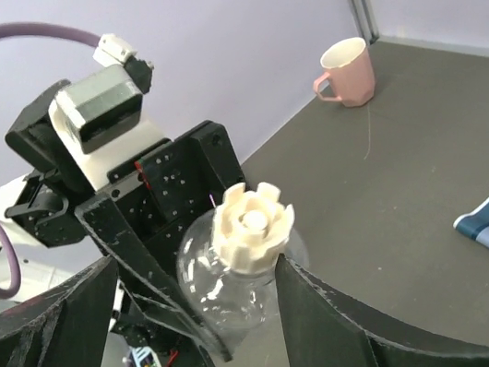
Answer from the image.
Does the width of the pink mug exceed 6 centimeters?
Answer: Yes.
As seen in the frame, should the pink mug be carried up or down to reach the bottle?
Answer: down
Does sliding the bottle across to the pink mug bring it closer to the camera or take it farther from the camera?
Answer: farther
Compared with the pink mug, which side is the bottle on in the image, left or right?
Answer: left
